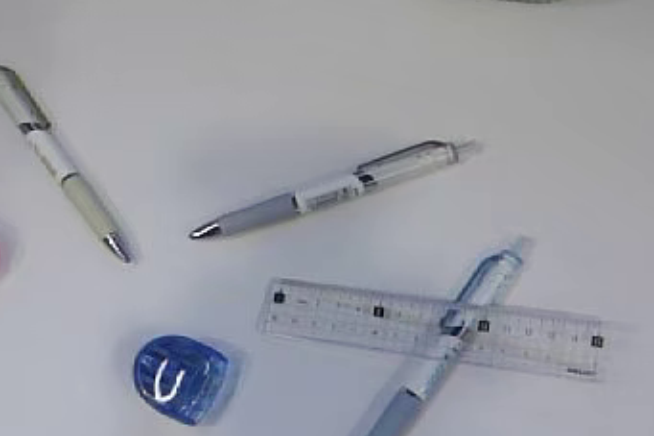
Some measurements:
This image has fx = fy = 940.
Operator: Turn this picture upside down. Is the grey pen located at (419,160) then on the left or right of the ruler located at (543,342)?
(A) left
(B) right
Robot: B
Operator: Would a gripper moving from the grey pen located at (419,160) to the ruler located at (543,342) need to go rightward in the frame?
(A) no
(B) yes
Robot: B
